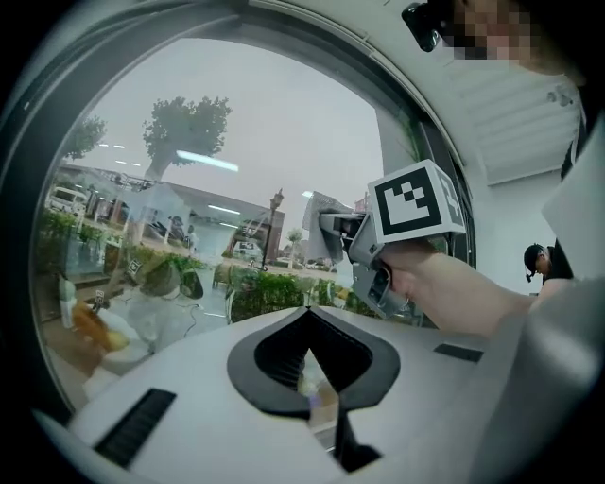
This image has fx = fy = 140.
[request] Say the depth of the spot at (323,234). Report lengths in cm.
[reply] ~25.5 centimeters
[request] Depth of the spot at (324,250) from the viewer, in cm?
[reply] ~25.2 centimeters
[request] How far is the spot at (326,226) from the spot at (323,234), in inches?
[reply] ~1.0 inches
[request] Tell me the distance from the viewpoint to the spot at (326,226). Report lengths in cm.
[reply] ~23.5 centimeters
